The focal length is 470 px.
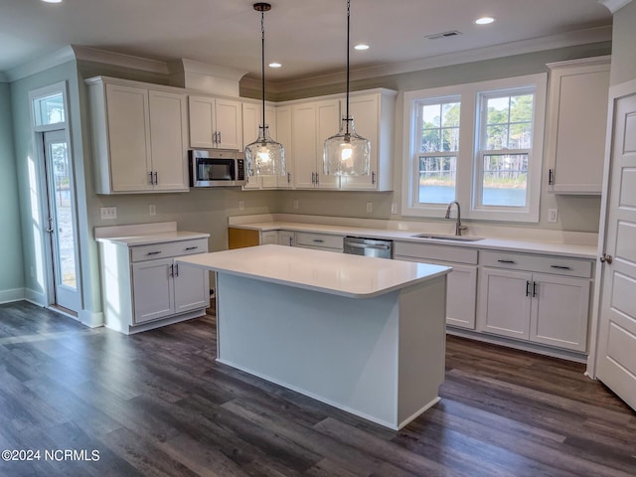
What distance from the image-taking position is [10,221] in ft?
17.9

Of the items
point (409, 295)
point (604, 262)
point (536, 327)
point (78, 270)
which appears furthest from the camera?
point (78, 270)

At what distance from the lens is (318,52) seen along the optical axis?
14.8 ft

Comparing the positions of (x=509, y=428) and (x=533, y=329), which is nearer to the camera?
(x=509, y=428)

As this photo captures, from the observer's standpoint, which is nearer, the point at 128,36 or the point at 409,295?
the point at 409,295

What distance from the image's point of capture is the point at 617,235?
3.07m

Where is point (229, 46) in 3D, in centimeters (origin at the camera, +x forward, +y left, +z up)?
(428, 81, 174)

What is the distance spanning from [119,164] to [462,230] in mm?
3345

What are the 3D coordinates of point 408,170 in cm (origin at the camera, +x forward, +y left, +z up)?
(505, -97, 73)

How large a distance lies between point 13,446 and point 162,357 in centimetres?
134

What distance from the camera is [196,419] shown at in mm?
2852

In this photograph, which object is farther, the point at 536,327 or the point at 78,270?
the point at 78,270

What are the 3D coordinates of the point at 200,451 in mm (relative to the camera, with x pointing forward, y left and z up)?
(2518, 628, -1136)

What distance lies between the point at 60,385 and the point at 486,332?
3.37 meters

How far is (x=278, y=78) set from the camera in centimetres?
575

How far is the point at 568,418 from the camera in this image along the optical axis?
9.31 feet

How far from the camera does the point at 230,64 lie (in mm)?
4988

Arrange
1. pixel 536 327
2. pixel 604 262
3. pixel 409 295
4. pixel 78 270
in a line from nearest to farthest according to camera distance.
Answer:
pixel 409 295 → pixel 604 262 → pixel 536 327 → pixel 78 270

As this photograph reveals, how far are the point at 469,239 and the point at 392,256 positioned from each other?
74 cm

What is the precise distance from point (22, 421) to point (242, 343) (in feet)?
4.73

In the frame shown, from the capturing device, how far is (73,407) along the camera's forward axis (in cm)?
299

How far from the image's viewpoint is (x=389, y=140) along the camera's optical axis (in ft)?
16.6

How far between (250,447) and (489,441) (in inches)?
51.4
